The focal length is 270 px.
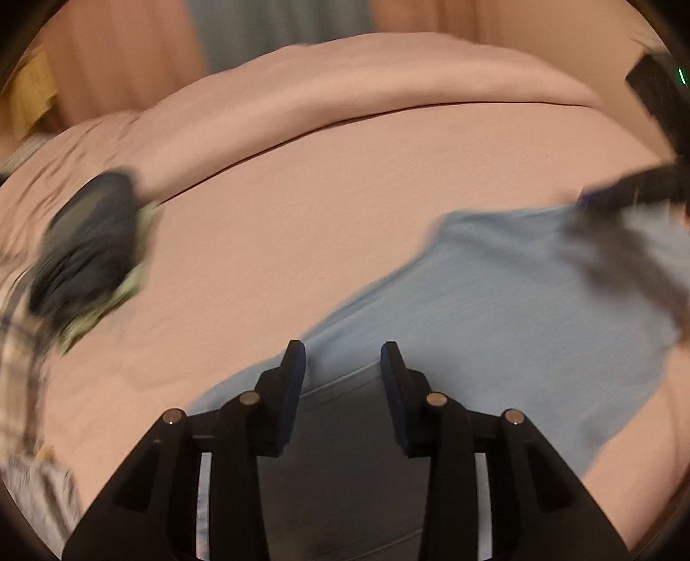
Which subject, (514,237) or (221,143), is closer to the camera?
(514,237)

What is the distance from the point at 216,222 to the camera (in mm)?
248

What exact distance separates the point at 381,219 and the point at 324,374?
130 millimetres

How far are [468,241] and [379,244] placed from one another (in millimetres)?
68

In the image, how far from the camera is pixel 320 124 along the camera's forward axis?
30.8cm

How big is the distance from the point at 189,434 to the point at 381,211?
0.205m

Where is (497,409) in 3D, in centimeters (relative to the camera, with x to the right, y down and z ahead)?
(8.8, 7.1, 12.0)

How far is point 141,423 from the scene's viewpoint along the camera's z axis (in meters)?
0.144

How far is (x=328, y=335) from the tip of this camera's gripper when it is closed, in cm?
3.2

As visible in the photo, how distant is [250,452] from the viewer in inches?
2.17

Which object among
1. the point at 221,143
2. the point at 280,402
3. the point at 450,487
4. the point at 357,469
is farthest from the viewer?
the point at 221,143

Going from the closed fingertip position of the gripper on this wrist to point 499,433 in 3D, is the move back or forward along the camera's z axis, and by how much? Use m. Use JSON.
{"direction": "back", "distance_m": 0.068}

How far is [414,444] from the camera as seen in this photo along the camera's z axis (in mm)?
64

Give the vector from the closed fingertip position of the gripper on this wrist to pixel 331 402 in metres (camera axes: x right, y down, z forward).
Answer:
(-0.006, 0.032, 0.008)

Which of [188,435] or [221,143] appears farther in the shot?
[221,143]

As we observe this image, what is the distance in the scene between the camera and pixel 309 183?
25.3cm

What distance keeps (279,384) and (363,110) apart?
0.357 m

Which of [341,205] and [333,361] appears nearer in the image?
[333,361]

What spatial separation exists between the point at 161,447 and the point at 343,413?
102 millimetres

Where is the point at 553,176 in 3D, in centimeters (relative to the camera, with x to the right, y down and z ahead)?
(23.7, -12.0, 20.8)

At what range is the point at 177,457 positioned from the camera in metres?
0.049

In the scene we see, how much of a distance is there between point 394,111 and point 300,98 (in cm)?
14.0

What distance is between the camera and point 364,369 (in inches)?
5.77

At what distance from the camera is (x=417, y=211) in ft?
0.684

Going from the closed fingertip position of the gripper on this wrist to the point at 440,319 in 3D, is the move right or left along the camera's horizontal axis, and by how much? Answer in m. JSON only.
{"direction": "right", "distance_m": 0.061}

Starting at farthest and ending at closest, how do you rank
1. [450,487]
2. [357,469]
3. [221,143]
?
[221,143] → [357,469] → [450,487]

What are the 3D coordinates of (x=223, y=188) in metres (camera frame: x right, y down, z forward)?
(-0.143, -0.114, 0.279)
